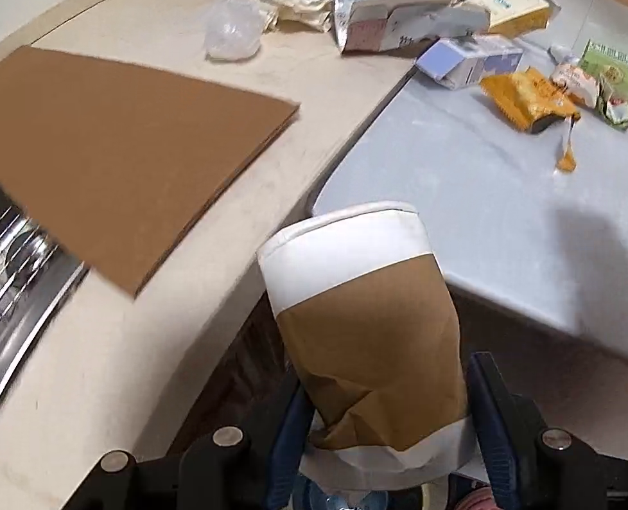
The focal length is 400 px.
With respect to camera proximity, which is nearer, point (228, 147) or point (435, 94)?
point (228, 147)

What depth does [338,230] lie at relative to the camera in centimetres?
10.1

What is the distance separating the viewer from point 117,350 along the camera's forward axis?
17.2 centimetres

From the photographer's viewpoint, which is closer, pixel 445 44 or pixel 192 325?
pixel 192 325

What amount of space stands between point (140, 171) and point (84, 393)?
0.445 ft

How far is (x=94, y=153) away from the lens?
24.4 cm

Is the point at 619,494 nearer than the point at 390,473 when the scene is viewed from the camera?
Yes

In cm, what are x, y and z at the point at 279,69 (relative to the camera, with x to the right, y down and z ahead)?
(-3.4, -15.7, 31.2)

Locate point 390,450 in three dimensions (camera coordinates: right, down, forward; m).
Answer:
(0.018, 0.049, 0.090)

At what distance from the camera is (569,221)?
222mm

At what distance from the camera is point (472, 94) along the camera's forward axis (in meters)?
0.304

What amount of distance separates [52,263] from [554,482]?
0.248 meters

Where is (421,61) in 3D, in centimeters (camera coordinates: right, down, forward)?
(8.4, -16.4, 29.6)

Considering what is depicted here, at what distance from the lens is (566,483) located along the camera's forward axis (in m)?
0.052

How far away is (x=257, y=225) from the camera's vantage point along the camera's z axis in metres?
0.213

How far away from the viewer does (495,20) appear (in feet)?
0.985

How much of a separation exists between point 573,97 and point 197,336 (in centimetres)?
37.9

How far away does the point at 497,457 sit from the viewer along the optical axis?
74mm

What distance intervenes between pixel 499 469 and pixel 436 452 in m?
0.021

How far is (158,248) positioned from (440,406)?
6.30 inches

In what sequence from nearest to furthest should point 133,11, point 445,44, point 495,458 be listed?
1. point 495,458
2. point 445,44
3. point 133,11

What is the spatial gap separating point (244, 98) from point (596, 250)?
0.263 meters

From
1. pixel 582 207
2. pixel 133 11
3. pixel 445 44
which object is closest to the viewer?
pixel 582 207
